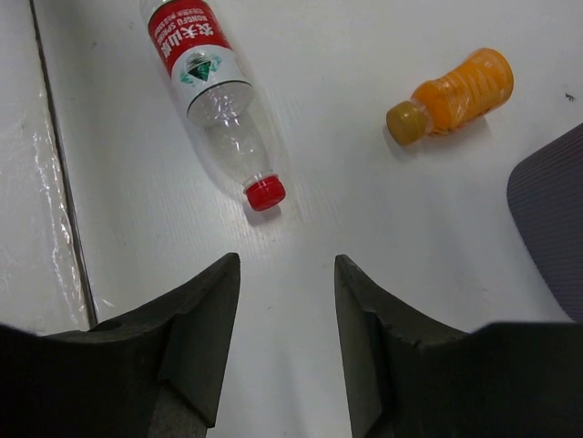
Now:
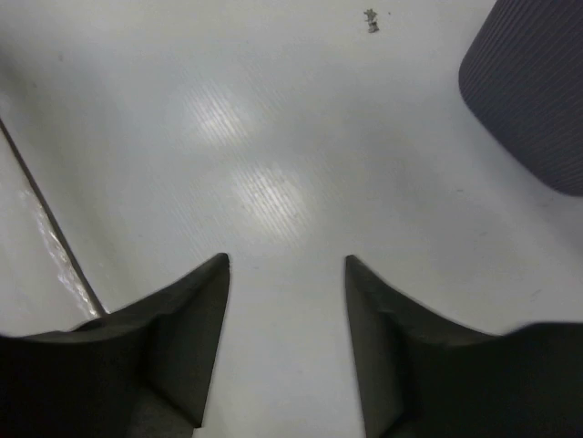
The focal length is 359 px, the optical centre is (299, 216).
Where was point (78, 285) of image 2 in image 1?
[73, 267]
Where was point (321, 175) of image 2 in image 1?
[358, 231]
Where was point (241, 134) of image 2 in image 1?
[292, 165]
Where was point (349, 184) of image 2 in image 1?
[383, 249]
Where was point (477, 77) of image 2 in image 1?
[531, 187]
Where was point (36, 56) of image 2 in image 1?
[105, 14]
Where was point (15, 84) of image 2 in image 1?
[72, 34]
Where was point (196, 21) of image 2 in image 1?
[278, 38]
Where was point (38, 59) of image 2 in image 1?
[106, 18]
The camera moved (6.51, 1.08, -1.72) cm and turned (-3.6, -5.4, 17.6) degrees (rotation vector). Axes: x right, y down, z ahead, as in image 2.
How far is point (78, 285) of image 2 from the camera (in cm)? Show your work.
Same point in image 1: (73, 267)
Lens distortion: small
Corrected for the turn = (73, 267) rotated by (3.6, 5.4, -17.6) degrees = (140, 299)
Shift in x = 140 - 78 = 62 px
Pixels from centre = 140 - 299 = -159 px
Depth = (focal length * move right - pixels from centre * move ahead) / shift = (359 * 6.51 - (-159) * (-1.72)) / 62 = (2337.09 - 273.48) / 62 = 2063.61 / 62 = 33.3 cm
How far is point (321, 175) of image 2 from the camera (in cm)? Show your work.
Same point in image 1: (358, 231)
Lens distortion: small
Corrected for the turn = (358, 231) rotated by (3.6, 5.4, -17.6) degrees = (391, 185)
Shift in x = 391 - 321 = 70 px
Pixels from centre = 391 - 299 = 92 px
Depth = (focal length * move right - pixels from centre * move ahead) / shift = (359 * 6.51 - 92 * (-1.72)) / 70 = (2337.09 - (-158.24)) / 70 = 2495.33 / 70 = 35.6 cm
